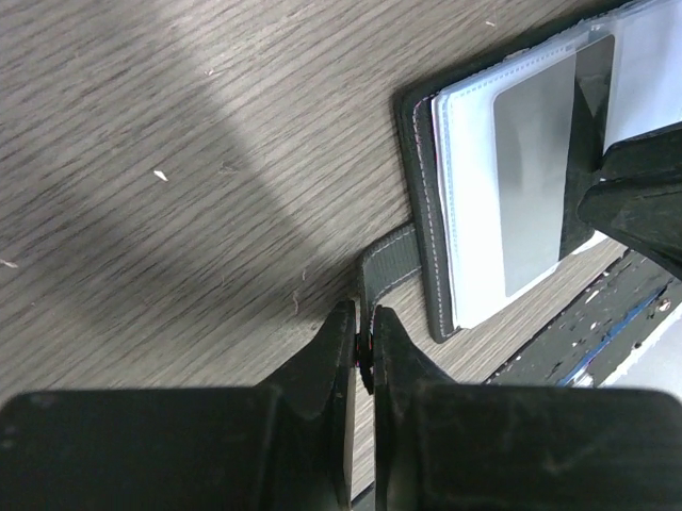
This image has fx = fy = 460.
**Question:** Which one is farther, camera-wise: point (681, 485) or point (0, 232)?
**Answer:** It's point (0, 232).

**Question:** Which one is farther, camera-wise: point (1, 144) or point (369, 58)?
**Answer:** It's point (369, 58).

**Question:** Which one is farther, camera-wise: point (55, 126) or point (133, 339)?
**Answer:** It's point (133, 339).

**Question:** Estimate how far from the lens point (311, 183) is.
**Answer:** About 12.5 cm from the camera.

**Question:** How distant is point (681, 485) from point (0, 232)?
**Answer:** ~11.3 cm

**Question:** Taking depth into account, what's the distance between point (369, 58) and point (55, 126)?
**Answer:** Close to 7.2 cm.

